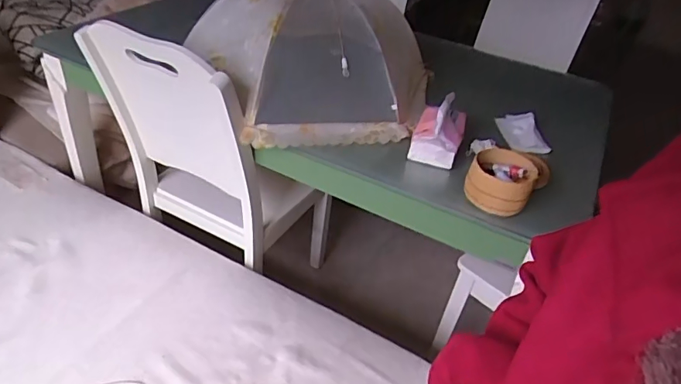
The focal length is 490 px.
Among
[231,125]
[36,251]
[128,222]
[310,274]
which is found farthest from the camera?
[310,274]

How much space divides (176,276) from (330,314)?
37.0 cm

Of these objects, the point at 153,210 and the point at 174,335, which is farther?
the point at 153,210

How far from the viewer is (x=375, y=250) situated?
1771 millimetres

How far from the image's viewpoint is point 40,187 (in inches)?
53.77

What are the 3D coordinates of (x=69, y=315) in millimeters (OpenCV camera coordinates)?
(-556, 253, 1003)

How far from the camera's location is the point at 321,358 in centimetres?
99.8

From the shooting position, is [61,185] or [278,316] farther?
[61,185]

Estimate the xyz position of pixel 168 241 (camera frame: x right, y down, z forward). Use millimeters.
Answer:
(-442, 126, 1255)

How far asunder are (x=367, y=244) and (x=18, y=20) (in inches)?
57.54

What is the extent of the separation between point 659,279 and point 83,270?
3.773ft

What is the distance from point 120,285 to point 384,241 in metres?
0.956

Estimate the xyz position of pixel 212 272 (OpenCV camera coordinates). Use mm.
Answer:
(-305, 191, 1166)

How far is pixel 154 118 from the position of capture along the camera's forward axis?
45.08 inches

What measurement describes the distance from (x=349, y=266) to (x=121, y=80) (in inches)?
38.15

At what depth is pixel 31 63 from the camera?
1791mm

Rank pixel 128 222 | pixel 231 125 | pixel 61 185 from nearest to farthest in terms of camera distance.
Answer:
pixel 231 125
pixel 128 222
pixel 61 185

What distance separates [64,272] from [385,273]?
1004 millimetres

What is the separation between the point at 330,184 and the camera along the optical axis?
1.008 metres

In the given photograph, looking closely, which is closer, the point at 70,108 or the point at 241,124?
the point at 241,124

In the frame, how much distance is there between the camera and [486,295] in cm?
123.9

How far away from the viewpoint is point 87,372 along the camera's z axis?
2.999ft

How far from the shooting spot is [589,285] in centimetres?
28.2
